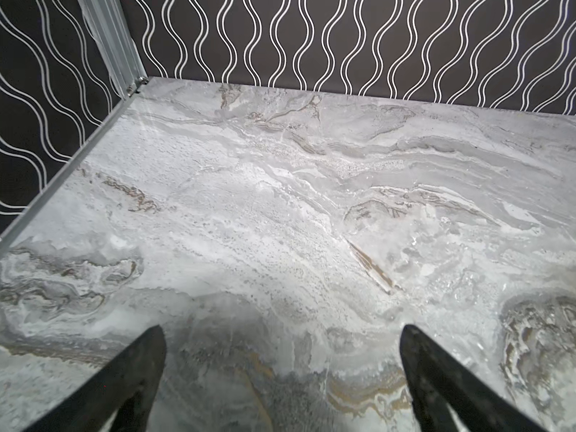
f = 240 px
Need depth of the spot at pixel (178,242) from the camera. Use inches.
8.1
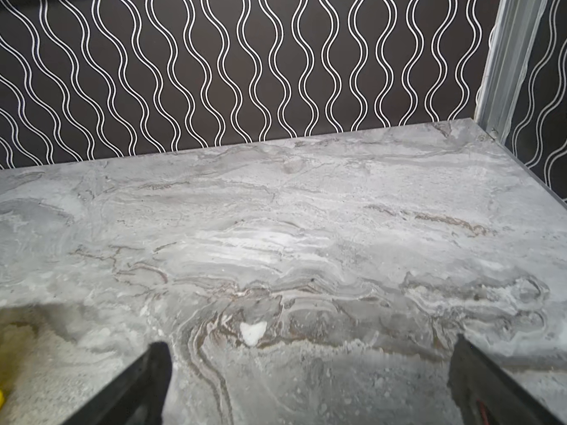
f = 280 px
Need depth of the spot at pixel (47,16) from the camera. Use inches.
17.3
